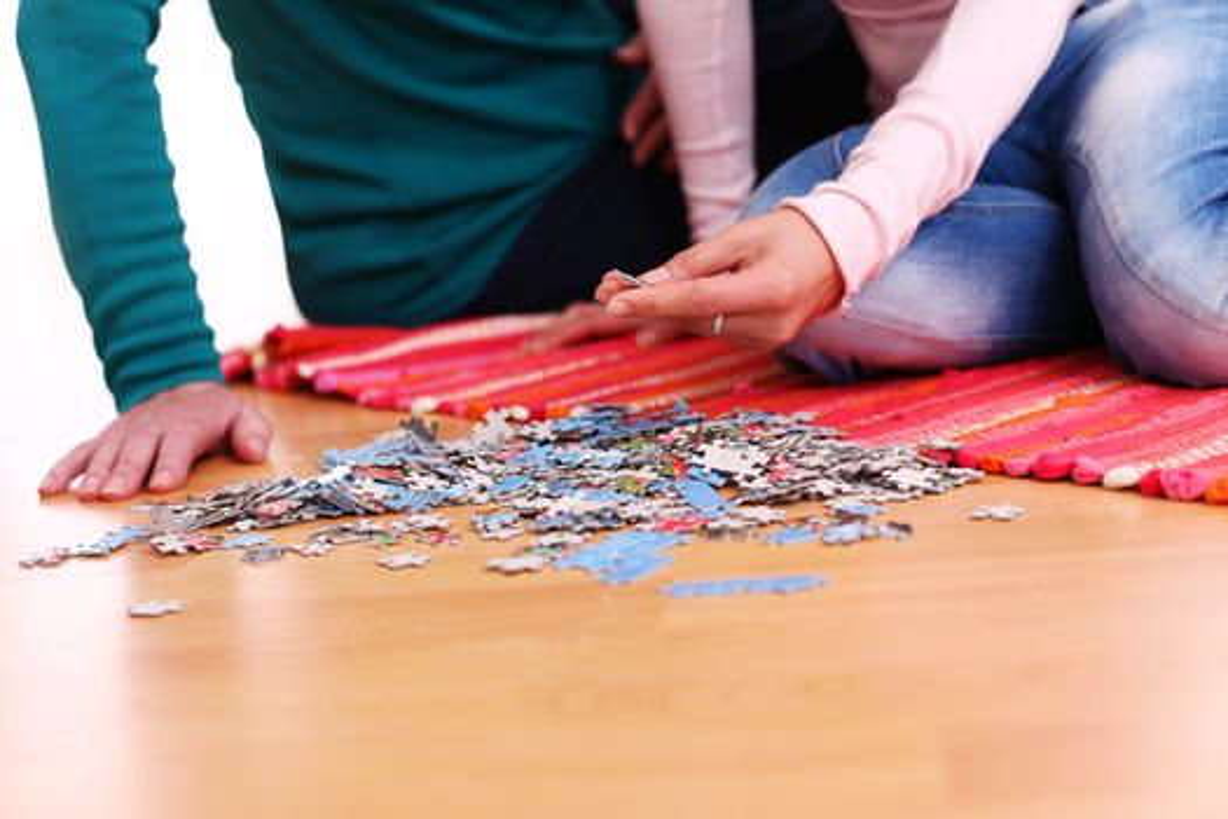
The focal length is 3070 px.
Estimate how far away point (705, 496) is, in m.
1.48
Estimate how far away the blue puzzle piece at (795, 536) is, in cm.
141.9
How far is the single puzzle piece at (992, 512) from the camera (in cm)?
144.1
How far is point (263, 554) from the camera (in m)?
1.48
